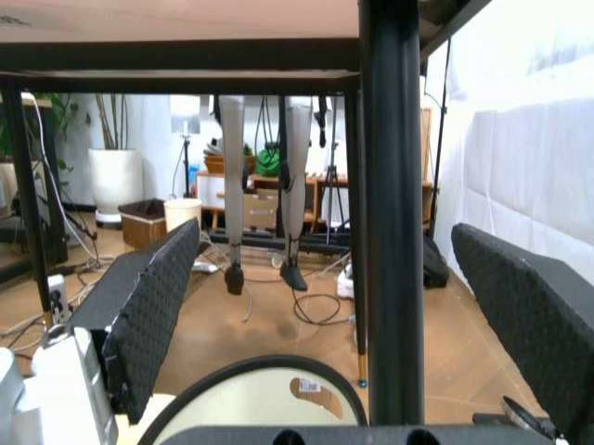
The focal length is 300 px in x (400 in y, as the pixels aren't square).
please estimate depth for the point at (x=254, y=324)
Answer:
1.39m
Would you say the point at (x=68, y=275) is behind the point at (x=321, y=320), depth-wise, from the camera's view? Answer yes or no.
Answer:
yes
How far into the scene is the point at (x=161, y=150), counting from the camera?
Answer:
2.78m
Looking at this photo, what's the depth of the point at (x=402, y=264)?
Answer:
0.24m
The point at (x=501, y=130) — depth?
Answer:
1.27m
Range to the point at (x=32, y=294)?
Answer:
1.53m
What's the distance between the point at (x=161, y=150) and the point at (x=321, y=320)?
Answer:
2.10m
